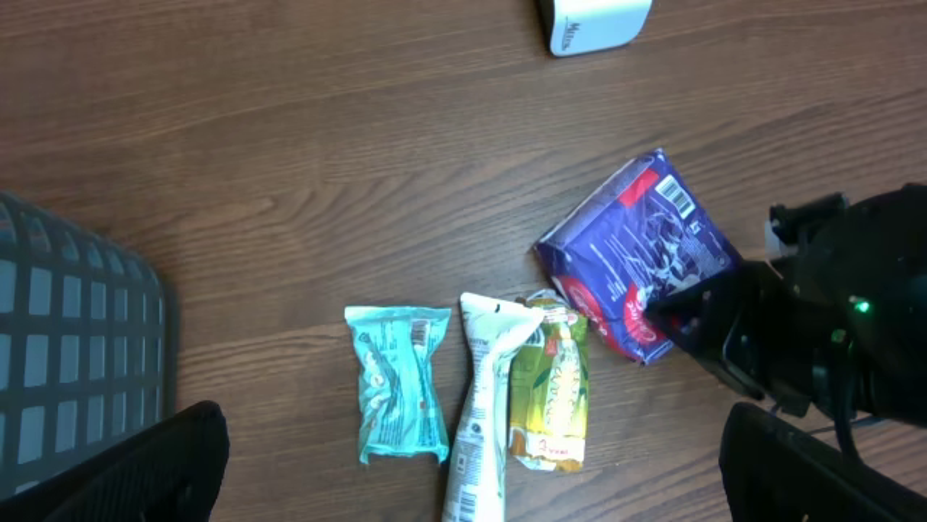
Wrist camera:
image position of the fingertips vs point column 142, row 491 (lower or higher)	higher
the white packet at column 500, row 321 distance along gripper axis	237 millimetres
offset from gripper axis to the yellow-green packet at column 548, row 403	right: 63 millimetres; down: 182 millimetres
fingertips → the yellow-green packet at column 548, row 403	281 millimetres
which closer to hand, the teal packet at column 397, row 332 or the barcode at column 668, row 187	the teal packet
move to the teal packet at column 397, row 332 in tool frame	left: 55 millimetres; down: 146 millimetres; forward: 246 millimetres
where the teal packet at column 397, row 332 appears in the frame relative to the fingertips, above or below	above
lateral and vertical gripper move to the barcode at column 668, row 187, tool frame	right: 162 millimetres; down: 39 millimetres
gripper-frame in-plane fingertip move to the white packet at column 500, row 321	right: 27 millimetres; down: 129 millimetres
